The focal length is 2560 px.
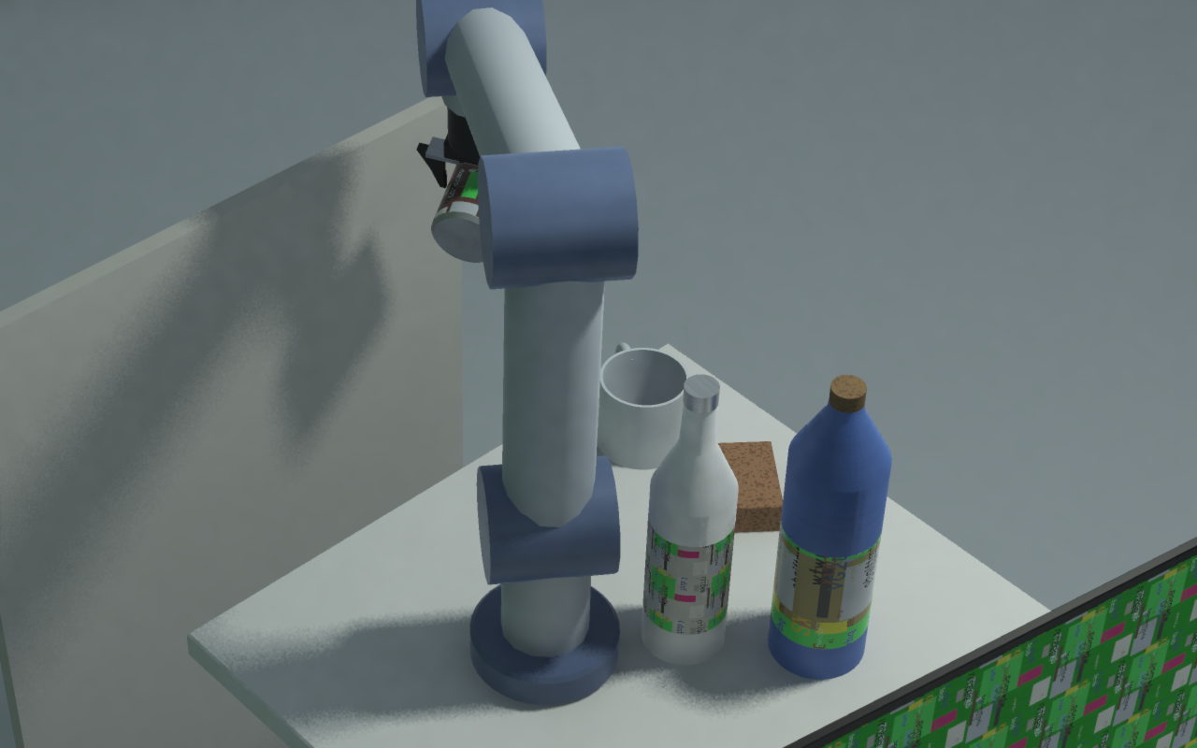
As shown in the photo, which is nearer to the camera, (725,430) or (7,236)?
(725,430)

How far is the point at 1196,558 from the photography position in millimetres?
1825

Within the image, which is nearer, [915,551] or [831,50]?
[915,551]

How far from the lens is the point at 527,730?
7.320 ft

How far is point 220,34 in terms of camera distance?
4468mm

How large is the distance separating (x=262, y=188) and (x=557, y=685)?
661 mm

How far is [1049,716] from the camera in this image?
183.8 cm

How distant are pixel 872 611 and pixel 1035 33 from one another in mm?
2405

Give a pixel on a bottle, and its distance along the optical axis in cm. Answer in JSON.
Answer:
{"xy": [829, 537], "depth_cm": 216.8}

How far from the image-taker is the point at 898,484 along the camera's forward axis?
3.66 metres

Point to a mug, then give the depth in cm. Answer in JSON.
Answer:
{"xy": [640, 406], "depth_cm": 243.1}

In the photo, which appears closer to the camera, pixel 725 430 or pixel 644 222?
pixel 725 430

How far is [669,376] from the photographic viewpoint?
2.50 metres

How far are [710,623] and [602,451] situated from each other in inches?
11.38

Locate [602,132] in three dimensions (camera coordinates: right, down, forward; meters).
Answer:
(0.007, -0.405, 4.285)

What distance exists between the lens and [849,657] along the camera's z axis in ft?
7.48

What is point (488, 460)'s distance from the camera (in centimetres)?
248.7

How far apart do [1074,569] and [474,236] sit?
134.7 centimetres

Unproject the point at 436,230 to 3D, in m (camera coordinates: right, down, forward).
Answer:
(-0.161, -0.142, 2.537)
